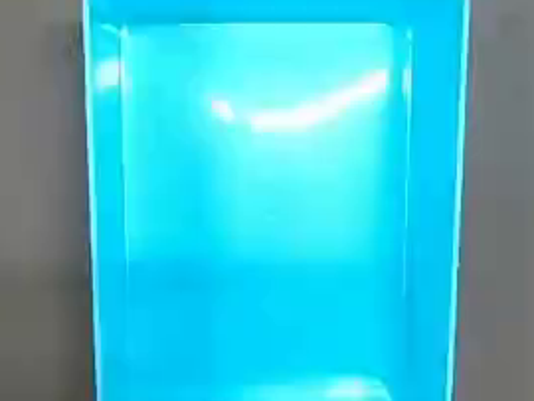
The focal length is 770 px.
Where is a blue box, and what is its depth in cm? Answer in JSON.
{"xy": [273, 222], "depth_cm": 59.4}
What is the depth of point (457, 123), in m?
0.49
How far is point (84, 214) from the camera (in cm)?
58.9
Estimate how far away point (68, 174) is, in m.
0.58
